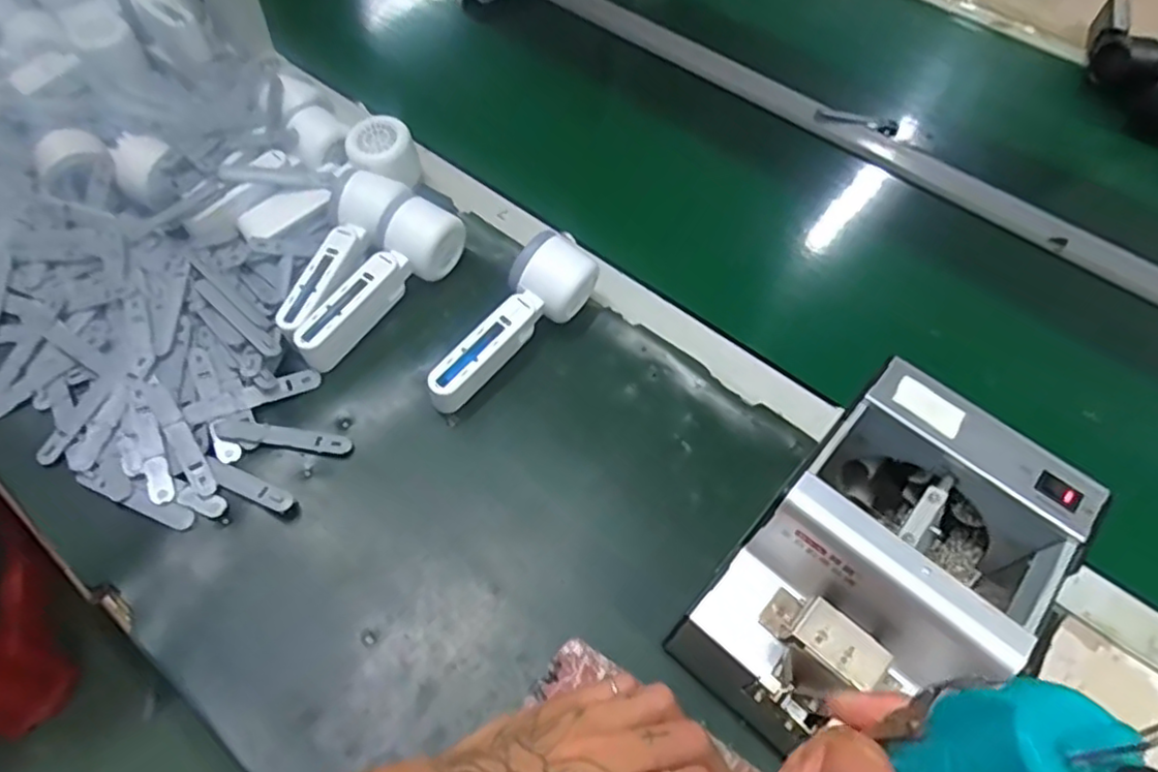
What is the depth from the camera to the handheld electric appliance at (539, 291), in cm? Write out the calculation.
Opposite edges: (574, 240), (443, 414)
Actual size parallel to the image plane: about 16.8 cm
Size in pixels = sqrt((574 - 443)^2 + (414 - 240)^2) = 218 px
Focal length: about 690 px
Depth = focal length * actual size / size in pixels = 690 * 16.8 / 218 = 53.2 cm
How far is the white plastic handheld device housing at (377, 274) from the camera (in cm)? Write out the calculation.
Opposite edges: (296, 350), (456, 216)
Actual size parallel to the image plane: about 16.6 cm
Size in pixels = sqrt((456 - 296)^2 + (350 - 216)^2) = 209 px
Depth = focal length * actual size / size in pixels = 690 * 16.6 / 209 = 54.8 cm
